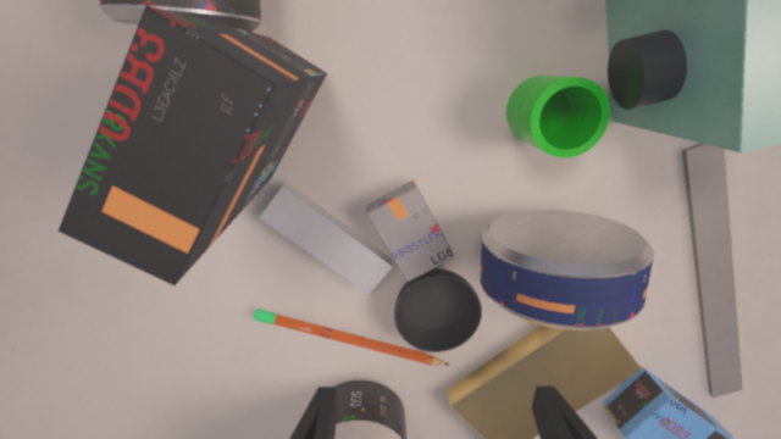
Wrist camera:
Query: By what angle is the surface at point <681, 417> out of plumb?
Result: about 89 deg
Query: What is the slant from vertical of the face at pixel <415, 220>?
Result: about 90 deg
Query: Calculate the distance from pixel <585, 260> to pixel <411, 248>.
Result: about 96 mm
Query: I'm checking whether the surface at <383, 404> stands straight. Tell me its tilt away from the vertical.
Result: about 0 deg
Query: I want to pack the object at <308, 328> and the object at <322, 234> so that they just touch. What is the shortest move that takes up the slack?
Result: about 37 mm
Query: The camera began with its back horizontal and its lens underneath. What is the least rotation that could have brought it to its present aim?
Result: about 20 deg
